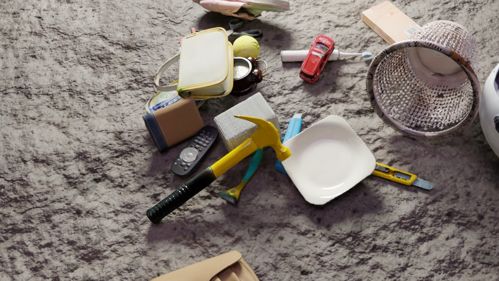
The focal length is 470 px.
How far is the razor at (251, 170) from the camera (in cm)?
95.2
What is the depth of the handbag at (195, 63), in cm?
105.9
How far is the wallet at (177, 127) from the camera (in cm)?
101.3
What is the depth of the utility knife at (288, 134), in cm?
100.2
